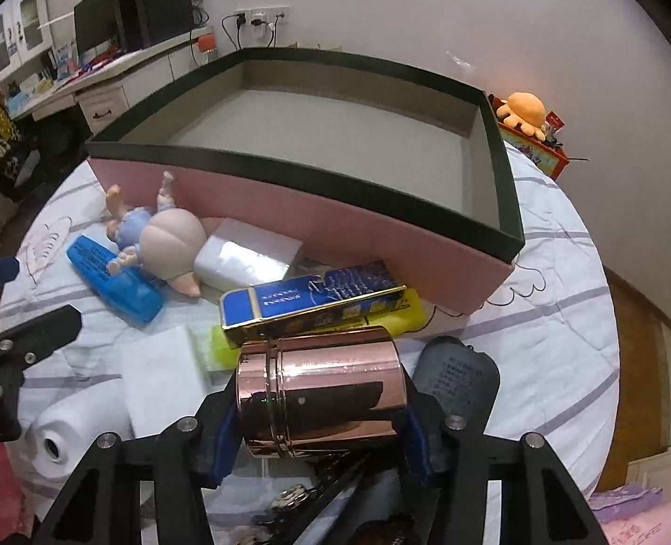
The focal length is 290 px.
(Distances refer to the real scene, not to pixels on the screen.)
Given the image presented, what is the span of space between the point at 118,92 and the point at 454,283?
3.583ft

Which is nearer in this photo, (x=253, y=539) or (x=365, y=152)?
(x=253, y=539)

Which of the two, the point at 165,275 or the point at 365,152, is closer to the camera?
the point at 165,275

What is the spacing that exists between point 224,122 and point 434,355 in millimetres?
270

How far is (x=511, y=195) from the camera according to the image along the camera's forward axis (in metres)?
0.126

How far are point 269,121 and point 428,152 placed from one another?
150mm

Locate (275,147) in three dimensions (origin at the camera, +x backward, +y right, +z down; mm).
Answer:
(-218, -47, -103)

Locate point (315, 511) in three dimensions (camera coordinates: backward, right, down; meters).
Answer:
(-0.080, -0.006, 0.089)

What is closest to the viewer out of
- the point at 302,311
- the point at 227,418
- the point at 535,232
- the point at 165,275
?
the point at 227,418

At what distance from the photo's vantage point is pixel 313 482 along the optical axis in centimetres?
9.6

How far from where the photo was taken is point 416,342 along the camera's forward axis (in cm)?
13.7

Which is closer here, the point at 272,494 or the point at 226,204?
the point at 272,494

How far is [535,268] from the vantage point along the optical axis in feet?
0.566

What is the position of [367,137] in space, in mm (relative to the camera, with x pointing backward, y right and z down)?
(-238, 30, -121)

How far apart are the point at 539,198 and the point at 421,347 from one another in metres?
0.209

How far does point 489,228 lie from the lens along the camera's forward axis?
106 millimetres

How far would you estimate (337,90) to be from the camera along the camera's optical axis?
28.3 cm

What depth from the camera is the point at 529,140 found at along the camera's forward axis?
71.6 cm

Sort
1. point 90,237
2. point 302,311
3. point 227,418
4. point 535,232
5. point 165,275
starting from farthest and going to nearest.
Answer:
1. point 535,232
2. point 90,237
3. point 165,275
4. point 302,311
5. point 227,418

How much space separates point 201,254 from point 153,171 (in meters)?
0.067

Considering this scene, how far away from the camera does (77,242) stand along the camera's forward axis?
0.143 metres

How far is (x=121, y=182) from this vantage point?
6.36 inches

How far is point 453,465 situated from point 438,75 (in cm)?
32.4
